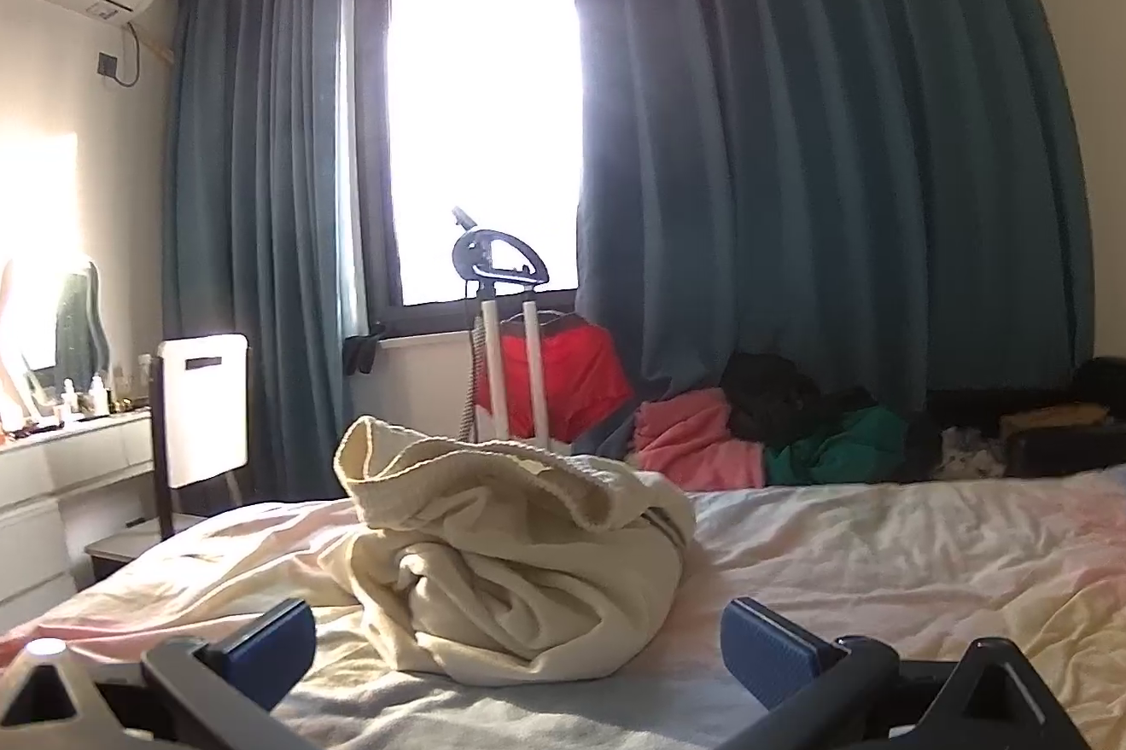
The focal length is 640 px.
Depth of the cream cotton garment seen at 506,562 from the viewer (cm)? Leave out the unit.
50.7
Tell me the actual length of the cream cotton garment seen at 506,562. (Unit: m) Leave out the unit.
0.293
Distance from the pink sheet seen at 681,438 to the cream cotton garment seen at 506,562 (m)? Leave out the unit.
1.070
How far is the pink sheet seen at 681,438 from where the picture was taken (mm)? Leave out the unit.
1495
